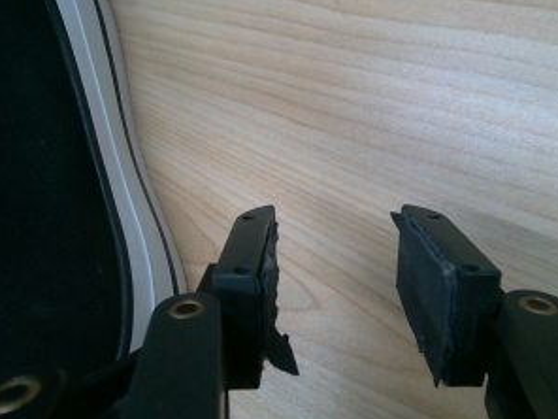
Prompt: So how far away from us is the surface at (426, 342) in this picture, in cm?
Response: 8 centimeters.

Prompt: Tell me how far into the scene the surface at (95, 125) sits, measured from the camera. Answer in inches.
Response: 5 inches.

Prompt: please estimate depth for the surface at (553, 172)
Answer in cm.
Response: 12 centimeters.

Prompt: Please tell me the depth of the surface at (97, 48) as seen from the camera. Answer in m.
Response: 0.16 meters.

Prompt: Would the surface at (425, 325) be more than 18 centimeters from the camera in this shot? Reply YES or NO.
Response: NO.

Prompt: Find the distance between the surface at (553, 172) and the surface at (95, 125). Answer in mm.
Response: 145 millimeters.

